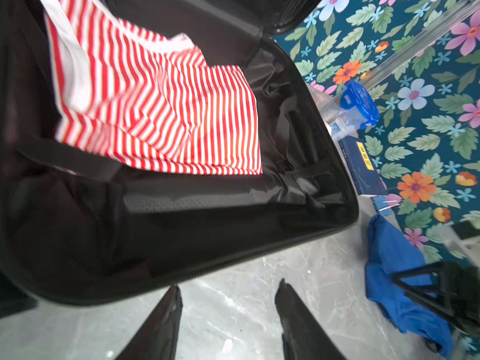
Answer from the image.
With 10 inches more along my pointing direction, would I still be short of the red-striped cloth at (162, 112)? Write 1 for yes and 0 for no.
0
How far does the blue lid sit from the gripper fingertips (inches)?
15.6
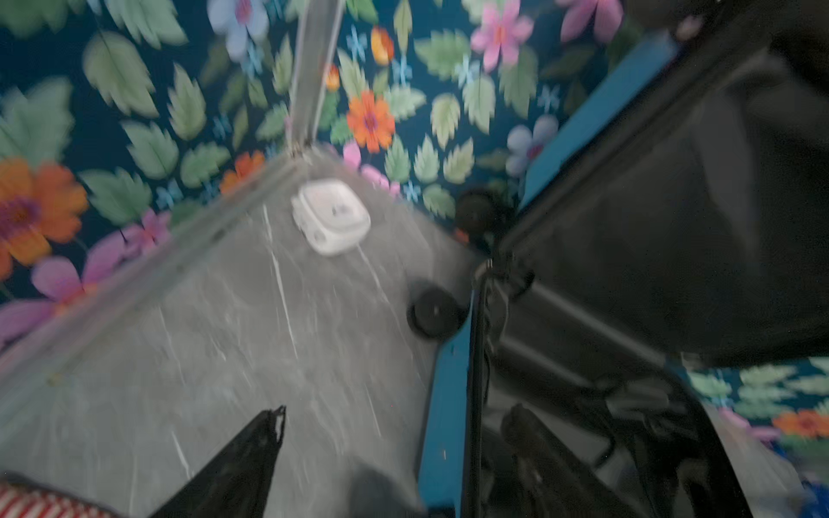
With 20 inches more along my pointing direction, would I still be short of the caster wheel at (433, 315)? Write 1 for yes and 0 for no.
0
